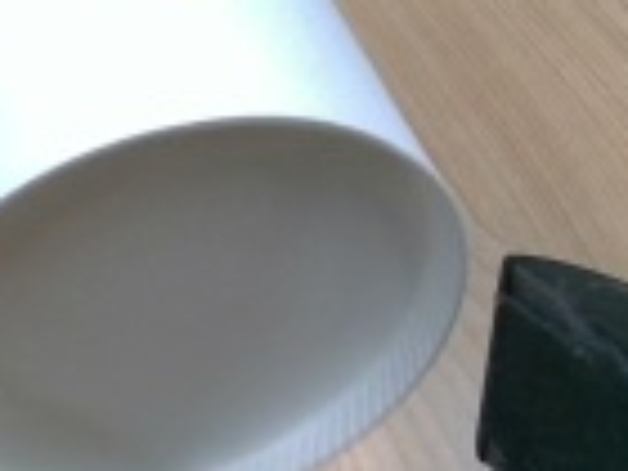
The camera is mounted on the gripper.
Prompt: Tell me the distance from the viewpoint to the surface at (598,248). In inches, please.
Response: 11.6 in

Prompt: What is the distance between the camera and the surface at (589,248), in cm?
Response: 29.4 cm

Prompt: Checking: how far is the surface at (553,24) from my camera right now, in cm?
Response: 36.6 cm

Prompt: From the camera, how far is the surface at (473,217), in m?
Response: 0.306 m

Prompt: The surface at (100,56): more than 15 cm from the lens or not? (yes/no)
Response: no

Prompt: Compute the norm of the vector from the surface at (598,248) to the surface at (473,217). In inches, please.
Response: 1.4 in

